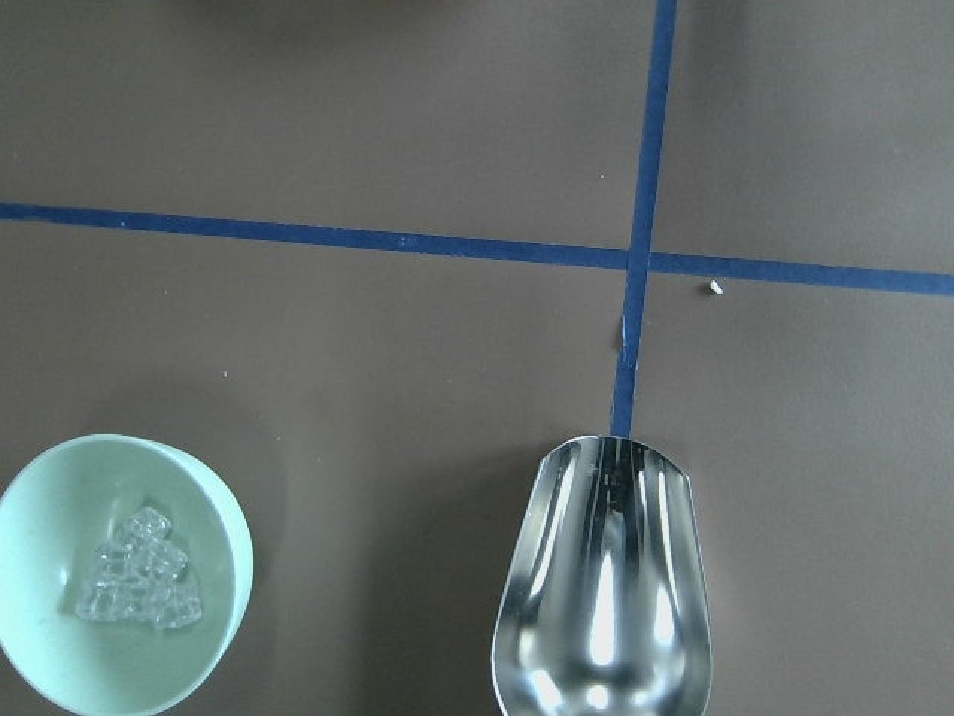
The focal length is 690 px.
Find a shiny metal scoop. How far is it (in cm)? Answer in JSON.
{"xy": [601, 633], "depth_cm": 31.9}
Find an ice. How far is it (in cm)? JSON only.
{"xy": [140, 581], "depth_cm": 37.2}
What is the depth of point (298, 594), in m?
0.370
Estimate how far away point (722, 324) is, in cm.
34.0
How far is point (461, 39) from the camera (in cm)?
36.3
